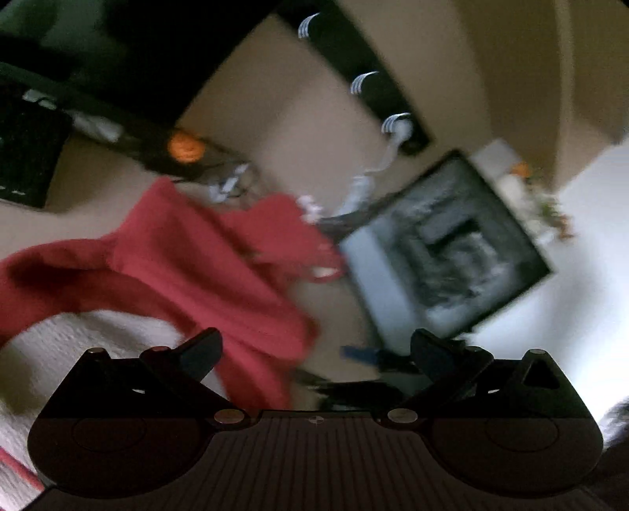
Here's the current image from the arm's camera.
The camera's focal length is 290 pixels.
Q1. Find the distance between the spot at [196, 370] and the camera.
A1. Roughly 4.2 inches.

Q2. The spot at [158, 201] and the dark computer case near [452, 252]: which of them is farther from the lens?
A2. The dark computer case near [452, 252].

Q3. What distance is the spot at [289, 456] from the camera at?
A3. Roughly 1.9 inches.

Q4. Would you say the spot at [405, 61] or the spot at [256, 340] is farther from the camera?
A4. The spot at [405, 61].

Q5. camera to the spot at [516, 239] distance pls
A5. Roughly 18.8 inches.

